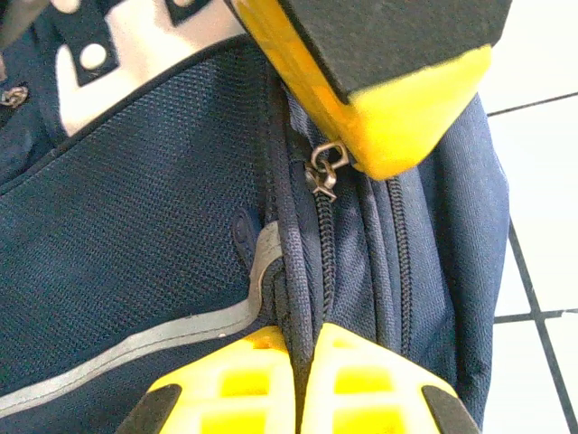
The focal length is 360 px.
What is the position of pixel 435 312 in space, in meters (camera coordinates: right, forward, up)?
(0.049, 0.117, -0.031)

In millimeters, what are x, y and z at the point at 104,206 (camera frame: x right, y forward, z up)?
(-73, 143, 5)

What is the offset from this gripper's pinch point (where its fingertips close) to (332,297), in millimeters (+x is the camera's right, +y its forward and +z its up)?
(11, 3, 13)

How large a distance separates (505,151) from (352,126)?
0.14m

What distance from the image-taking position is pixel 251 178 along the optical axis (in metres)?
0.12

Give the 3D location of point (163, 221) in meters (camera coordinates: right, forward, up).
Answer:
(-0.045, 0.130, -0.001)

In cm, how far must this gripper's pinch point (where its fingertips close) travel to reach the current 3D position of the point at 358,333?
1.9

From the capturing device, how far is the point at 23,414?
136 mm

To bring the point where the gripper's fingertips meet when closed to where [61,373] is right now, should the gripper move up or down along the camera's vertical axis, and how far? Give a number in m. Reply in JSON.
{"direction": "down", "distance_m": 0.024}

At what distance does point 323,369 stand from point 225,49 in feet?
0.38

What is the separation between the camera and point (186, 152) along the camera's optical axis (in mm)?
132

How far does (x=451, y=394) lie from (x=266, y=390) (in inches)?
1.29

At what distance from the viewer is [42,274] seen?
148mm

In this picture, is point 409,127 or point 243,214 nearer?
point 409,127

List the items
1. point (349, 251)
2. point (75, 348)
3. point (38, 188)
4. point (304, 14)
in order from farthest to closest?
point (38, 188) → point (75, 348) → point (349, 251) → point (304, 14)

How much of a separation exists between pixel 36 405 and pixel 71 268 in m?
0.05

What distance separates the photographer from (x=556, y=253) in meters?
0.15

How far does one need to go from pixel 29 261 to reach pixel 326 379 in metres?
0.15

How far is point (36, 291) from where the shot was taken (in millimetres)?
147

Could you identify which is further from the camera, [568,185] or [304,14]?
[568,185]

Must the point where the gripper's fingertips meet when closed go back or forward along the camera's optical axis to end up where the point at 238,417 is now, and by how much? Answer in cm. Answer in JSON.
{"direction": "back", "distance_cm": 3.5}

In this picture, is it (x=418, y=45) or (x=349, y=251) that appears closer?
(x=418, y=45)

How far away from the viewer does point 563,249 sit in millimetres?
155

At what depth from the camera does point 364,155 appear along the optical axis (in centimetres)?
8.9

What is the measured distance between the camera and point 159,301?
12.4 cm

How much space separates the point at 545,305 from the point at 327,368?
0.428 ft

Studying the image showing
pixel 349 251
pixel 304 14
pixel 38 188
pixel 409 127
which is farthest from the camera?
pixel 38 188
